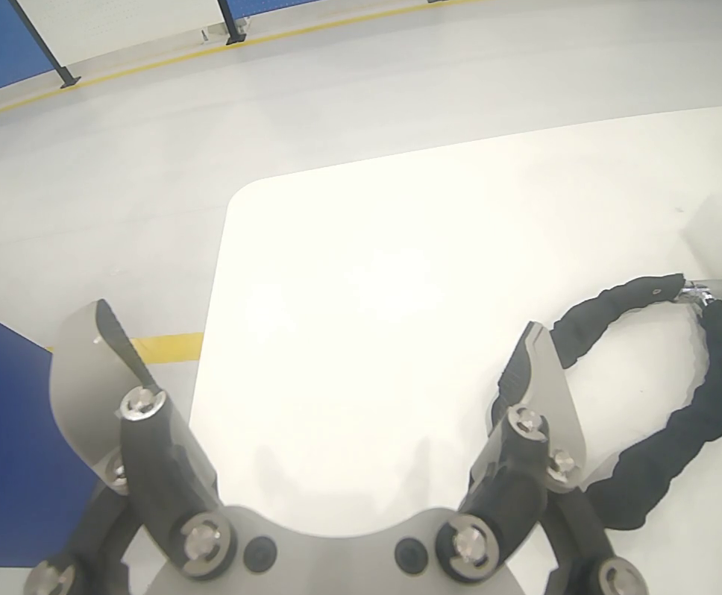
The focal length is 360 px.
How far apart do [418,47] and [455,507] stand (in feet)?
7.894

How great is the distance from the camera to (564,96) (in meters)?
1.612

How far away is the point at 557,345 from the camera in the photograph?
0.982 ft

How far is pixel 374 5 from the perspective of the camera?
2.511m

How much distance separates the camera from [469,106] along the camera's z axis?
5.421 feet

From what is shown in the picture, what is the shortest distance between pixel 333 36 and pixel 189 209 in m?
1.664

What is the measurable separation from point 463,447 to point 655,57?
2.373 meters

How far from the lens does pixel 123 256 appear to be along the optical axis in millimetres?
1380

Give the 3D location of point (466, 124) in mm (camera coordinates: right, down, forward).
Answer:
(458, -749, 1580)

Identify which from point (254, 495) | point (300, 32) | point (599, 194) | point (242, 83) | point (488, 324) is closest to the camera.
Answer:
point (254, 495)

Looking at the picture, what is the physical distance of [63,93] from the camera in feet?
8.398

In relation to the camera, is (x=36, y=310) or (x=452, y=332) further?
(x=36, y=310)

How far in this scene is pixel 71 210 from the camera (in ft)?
5.299

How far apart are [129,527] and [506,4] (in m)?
3.046

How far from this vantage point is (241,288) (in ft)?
1.329

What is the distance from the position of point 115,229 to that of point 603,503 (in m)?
1.810

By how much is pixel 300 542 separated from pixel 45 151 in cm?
291.5

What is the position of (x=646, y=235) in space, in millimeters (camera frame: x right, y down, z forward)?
(296, -64, 376)

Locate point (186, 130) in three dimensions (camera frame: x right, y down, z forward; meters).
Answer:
(-0.952, -0.918, 1.895)

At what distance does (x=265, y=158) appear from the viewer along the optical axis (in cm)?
162.7

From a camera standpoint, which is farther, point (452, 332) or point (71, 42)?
point (71, 42)

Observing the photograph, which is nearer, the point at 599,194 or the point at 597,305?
the point at 597,305

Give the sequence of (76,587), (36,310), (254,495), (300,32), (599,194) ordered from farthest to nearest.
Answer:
(300,32), (36,310), (599,194), (254,495), (76,587)
